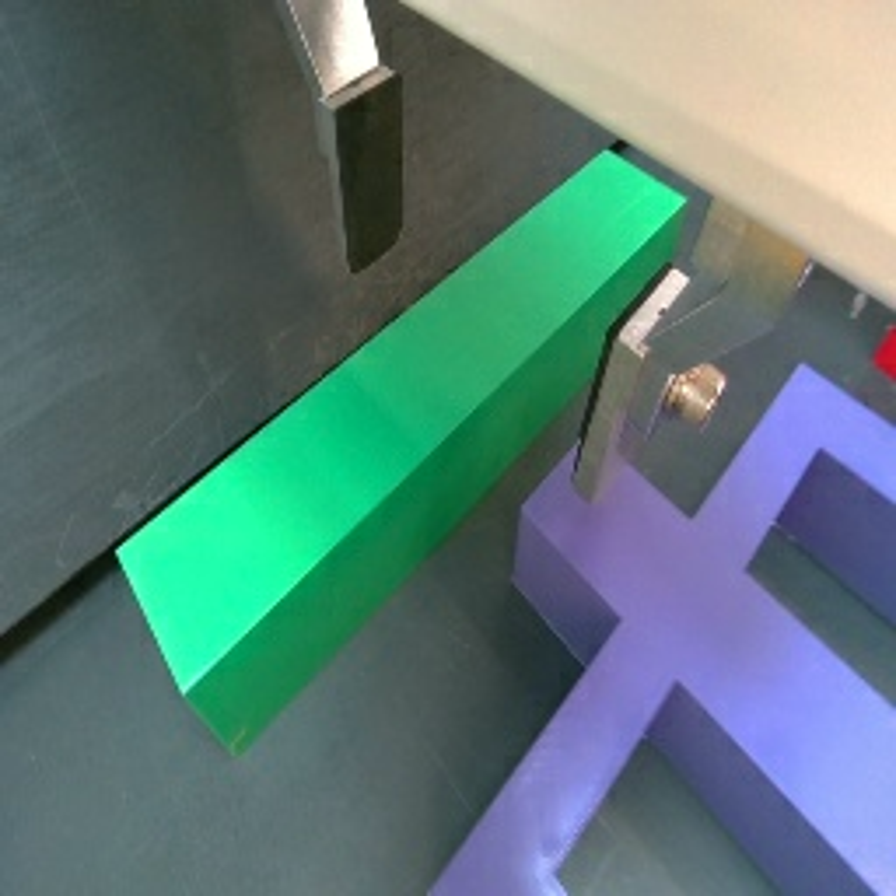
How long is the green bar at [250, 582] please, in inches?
7.7 in.
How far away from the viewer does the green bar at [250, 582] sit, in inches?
5.1 in.
